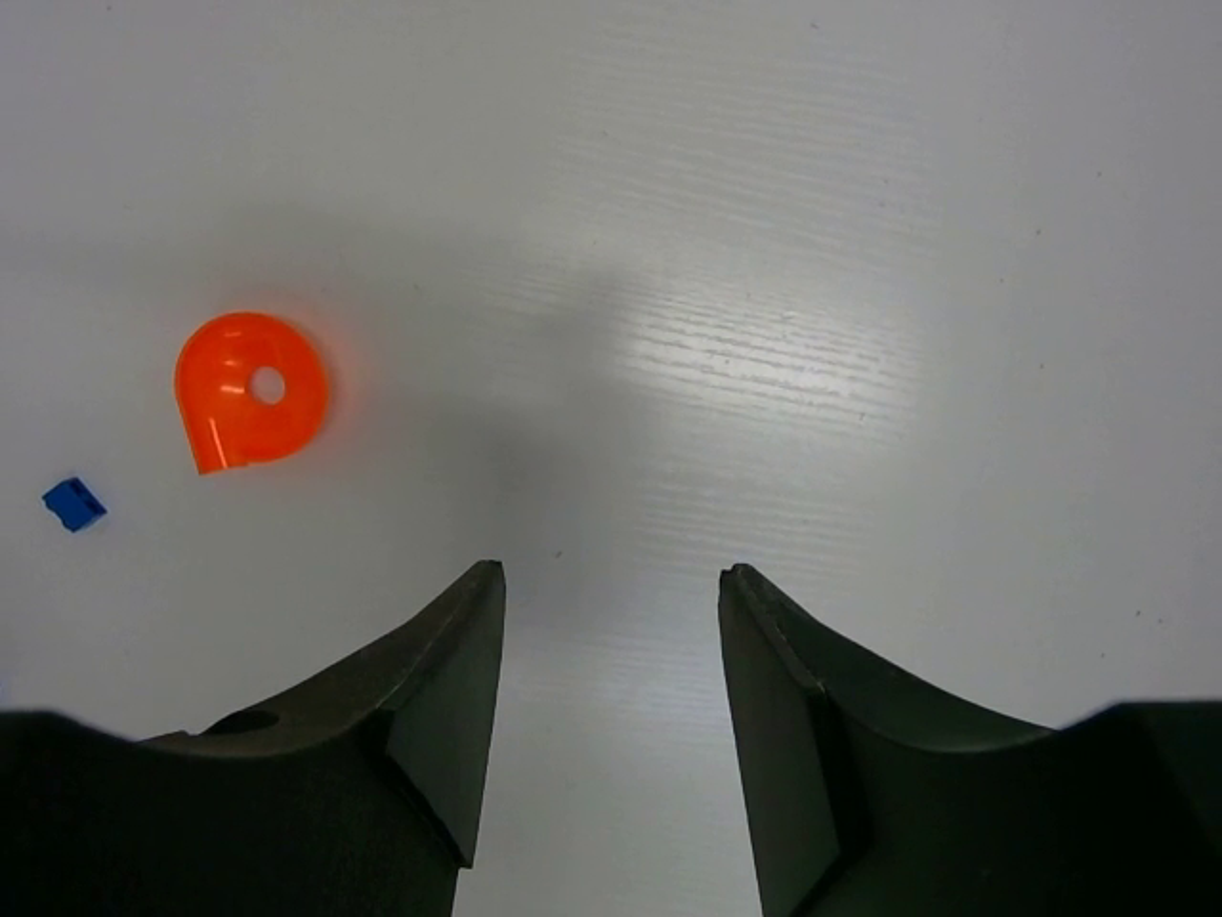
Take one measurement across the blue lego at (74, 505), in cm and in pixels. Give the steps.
Physical size ~ 1.7 cm
Opposite edges: (57, 486), (91, 524)
Apparent size = sqrt((91 - 57)**2 + (524 - 486)**2) = 51 px
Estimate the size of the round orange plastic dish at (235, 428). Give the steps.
Physical size ~ 4.7 cm
Opposite edges: (233, 314), (269, 461)
Apparent size = sqrt((269 - 233)**2 + (461 - 314)**2) = 151 px
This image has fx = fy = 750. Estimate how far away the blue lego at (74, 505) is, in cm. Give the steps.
Depth = focal length * physical size / apparent size = 750 * 1.7 / 51 = 25.0 cm
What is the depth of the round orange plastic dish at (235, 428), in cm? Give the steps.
Depth = focal length * physical size / apparent size = 750 * 4.7 / 151 = 23.3 cm
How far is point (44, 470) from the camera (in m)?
0.254
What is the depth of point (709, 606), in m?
0.274
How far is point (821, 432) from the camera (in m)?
0.264
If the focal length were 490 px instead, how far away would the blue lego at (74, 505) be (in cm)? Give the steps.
Depth = focal length * physical size / apparent size = 490 * 1.7 / 51 = 16.3 cm
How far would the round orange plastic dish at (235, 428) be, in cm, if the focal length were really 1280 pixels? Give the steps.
Depth = focal length * physical size / apparent size = 1280 * 4.7 / 151 = 39.8 cm
